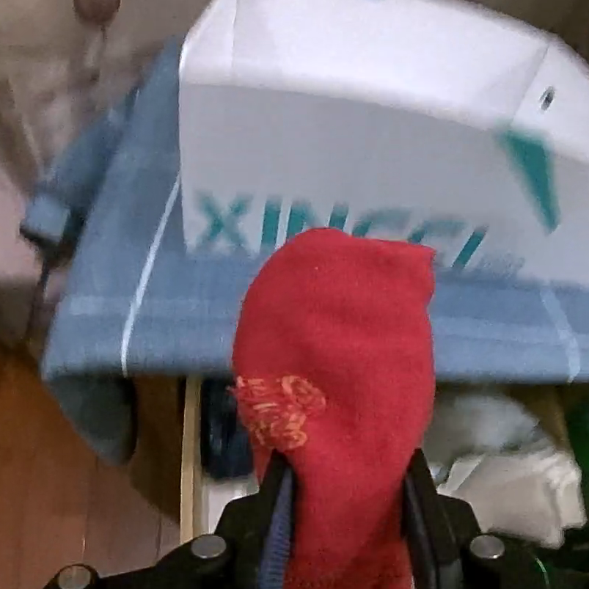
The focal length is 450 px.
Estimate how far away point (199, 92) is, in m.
0.161
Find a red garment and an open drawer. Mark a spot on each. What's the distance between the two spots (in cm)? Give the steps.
Red garment: pixel (336, 390), depth ≈ 10.7 cm
Open drawer: pixel (191, 449), depth ≈ 33.9 cm
Offset in the image plane ≈ 14.4 cm
Depth offset = 33.9 − 10.7 = 23.2 cm
Distance = √(offset in the image plane² + depth offset²) = √(14.4² + 23.2²) = 27.3 cm
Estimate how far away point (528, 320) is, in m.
0.265
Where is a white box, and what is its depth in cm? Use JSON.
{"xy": [390, 126], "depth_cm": 18.3}
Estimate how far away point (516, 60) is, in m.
0.350
